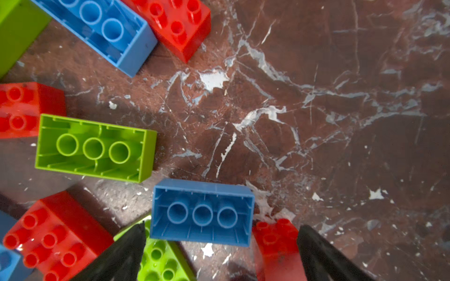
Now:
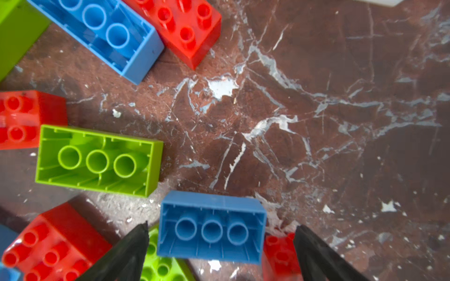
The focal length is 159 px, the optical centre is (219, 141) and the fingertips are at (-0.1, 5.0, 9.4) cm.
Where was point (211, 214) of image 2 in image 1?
[202, 199]
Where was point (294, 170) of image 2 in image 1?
[284, 159]
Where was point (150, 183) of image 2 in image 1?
[143, 168]
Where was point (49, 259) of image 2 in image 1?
[47, 241]
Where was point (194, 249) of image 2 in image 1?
[185, 232]
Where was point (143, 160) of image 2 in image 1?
[137, 148]
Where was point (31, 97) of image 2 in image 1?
[32, 88]
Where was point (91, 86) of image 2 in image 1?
[88, 80]
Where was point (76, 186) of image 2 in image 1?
[73, 171]
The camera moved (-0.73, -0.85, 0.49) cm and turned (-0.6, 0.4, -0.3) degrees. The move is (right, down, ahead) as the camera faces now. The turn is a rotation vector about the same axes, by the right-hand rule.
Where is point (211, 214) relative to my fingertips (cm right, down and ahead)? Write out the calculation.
Match in image 1: (202, 199)
Lens distortion: small
Without the rotation = (202, 199) rotated by (0.6, -0.4, 0.3) degrees = (201, 197)
Shift in y = 197 − 214 = -17 px
Pixels from centre = 197 − 141 = 56 px
Depth = (focal length × move down − pixels from centre × move ahead) / shift = (159 × (-0.85) − 56 × 0.49) / (-17) = (-135.15 − 27.44) / (-17) = -162.59 / (-17) = 9.6 cm
Right of the camera ≈ -0.5 cm
Down from the camera ≈ 4.1 cm
From the fingertips = (right, down, depth) − fingertips = (-0.5, 4.1, 9.6) − (-0.1, 5.0, 9.4) = (-0.4, -0.9, 0.2) cm
Between the fingers? maybe
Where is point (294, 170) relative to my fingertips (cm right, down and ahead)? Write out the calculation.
Match in image 1: (284, 159)
Lens distortion: small
Without the rotation = (284, 159) rotated by (0.6, -0.4, 0.3) degrees = (283, 158)
Shift in y = 158 − 170 = -12 px
Pixels from centre = 158 − 141 = 17 px
Depth = (focal length × move down − pixels from centre × move ahead) / shift = (159 × (-0.85) − 17 × 0.49) / (-12) = (-135.15 − 8.33) / (-12) = -143.48 / (-12) = 12.0 cm
Right of the camera = (x − centre x) × depth / focal length = (294 − 219) × 12.0 / 159 = 5.7 cm
Down from the camera = (y − centre y) × depth / focal length = (170 − 141) × 12.0 / 159 = 2.2 cm
From the fingertips = (right, down, depth) − fingertips = (5.7, 2.2, 12.0) − (-0.1, 5.0, 9.4) = (5.8, -2.8, 2.6) cm
Between the fingers? no
